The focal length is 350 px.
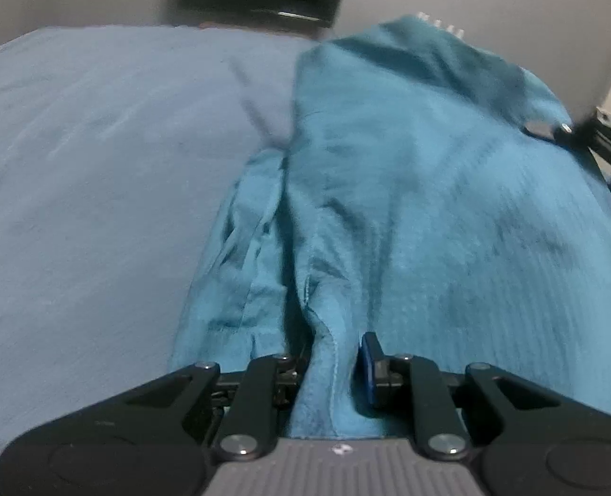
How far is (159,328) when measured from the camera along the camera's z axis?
8.10 inches

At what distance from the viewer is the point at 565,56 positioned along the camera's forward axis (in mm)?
1874

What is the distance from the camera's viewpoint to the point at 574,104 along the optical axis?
6.993ft

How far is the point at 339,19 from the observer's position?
73.08 inches

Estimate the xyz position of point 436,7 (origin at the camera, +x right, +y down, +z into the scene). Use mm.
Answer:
(811, -1580, 1777)

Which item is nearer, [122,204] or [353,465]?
[353,465]

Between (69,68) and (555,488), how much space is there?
772mm

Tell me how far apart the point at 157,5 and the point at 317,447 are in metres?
2.510

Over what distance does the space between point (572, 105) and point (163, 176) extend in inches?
125.76

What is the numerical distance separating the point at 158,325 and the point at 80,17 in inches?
105.12

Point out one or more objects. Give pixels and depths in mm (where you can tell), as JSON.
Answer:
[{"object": "bed", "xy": [73, 178], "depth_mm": 287}, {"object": "garment", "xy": [428, 206]}]

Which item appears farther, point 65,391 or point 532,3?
point 532,3

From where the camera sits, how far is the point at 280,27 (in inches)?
70.12

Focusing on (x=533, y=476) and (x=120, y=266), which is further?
(x=120, y=266)

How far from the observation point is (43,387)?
0.148m

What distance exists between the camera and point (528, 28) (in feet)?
5.858

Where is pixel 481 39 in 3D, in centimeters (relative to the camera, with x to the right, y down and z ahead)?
(118.1, -146.2, 189.3)

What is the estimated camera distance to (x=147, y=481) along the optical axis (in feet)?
0.154
